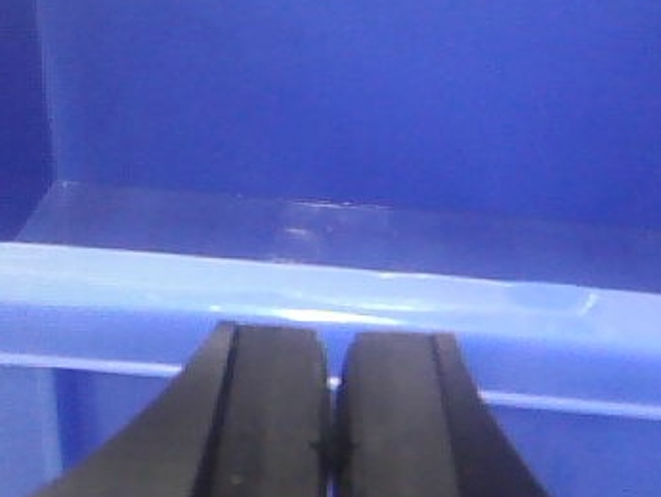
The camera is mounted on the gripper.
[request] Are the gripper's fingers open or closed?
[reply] Closed, or very nearly closed
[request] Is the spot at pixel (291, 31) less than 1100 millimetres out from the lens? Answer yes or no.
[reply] yes
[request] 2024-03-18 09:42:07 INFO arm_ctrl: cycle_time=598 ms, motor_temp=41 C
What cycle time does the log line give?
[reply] 598 ms
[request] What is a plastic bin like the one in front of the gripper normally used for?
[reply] Storing or carrying things
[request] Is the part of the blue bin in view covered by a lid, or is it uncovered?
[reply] Uncovered
